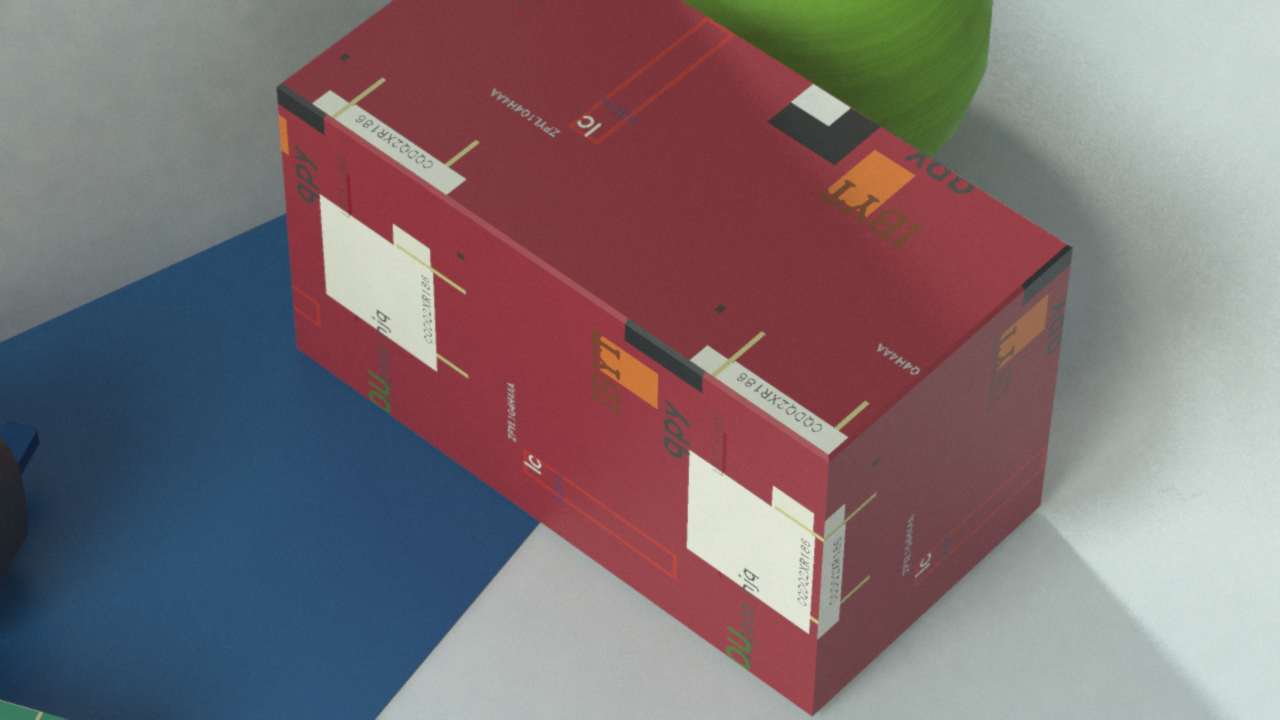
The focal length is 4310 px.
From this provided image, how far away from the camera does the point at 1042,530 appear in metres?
0.792

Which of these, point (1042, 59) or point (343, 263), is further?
point (1042, 59)

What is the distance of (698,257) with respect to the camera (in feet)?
2.419

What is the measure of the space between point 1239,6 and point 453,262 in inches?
8.18

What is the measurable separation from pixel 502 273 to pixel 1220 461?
0.484ft

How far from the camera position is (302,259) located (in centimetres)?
79.5

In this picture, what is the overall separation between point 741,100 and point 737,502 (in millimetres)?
75

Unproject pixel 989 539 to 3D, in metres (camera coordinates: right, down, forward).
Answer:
(0.064, 0.033, 0.783)

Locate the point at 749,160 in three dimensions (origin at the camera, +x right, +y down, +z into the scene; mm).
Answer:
(19, -35, 752)

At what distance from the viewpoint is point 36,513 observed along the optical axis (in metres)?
0.792

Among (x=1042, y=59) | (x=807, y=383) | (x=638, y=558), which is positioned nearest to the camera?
(x=807, y=383)

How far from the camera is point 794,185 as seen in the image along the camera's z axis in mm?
749

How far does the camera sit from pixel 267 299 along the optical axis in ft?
2.713

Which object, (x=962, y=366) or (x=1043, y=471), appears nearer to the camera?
(x=962, y=366)

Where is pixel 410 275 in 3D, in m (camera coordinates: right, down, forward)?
(-0.041, -0.015, 0.770)

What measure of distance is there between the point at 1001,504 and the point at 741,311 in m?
0.077

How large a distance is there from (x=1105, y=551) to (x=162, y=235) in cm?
19.0

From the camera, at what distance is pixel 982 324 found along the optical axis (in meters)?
0.729

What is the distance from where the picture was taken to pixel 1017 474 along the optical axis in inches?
30.58

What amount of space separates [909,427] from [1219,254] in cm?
13.3

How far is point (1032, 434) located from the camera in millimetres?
772

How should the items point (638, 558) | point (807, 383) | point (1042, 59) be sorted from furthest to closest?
point (1042, 59) > point (638, 558) > point (807, 383)

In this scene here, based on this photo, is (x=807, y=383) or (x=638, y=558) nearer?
(x=807, y=383)
